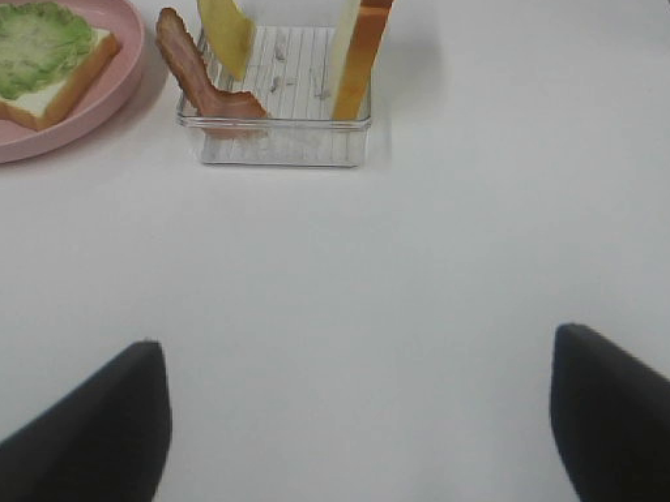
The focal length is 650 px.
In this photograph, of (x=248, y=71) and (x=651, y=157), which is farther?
(x=248, y=71)

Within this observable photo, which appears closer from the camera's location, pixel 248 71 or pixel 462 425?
pixel 462 425

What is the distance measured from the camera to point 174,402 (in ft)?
1.210

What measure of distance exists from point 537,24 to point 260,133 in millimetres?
290

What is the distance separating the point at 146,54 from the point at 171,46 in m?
0.139

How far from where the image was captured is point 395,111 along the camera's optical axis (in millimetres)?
506

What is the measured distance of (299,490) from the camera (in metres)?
0.340

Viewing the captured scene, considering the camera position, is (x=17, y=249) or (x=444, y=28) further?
(x=444, y=28)

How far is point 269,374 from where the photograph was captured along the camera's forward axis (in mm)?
377

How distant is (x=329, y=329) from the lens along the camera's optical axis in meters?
0.393

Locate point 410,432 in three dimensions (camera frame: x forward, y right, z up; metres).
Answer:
(0.356, 0.041, -0.096)

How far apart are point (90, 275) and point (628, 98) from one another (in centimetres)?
42.1

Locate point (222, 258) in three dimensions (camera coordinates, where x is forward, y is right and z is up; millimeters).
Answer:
(426, -73, -5)

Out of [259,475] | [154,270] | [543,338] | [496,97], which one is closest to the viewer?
[259,475]

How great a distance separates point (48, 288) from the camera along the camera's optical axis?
414mm

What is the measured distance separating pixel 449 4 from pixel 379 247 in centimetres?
28.6

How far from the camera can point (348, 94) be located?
459 millimetres

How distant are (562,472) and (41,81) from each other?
43.9 centimetres

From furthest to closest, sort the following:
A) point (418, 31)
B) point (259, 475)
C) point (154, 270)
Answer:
point (418, 31), point (154, 270), point (259, 475)

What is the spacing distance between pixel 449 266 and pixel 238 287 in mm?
135

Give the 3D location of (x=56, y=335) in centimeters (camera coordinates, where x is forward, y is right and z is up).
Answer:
(39.4, -16.3, -4.9)

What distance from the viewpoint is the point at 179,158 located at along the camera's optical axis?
47.9 centimetres

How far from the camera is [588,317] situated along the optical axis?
39.5 cm
